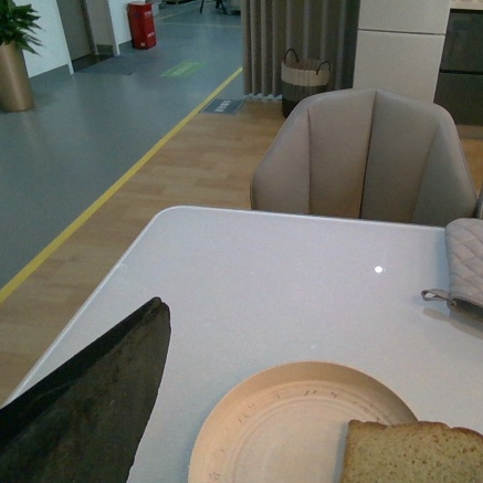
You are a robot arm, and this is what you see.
> Give the fingertip-relative position of the bread, gripper frame. A rough figure will do.
I'd say 0.09 m right, 0.30 m down and 0.16 m forward.
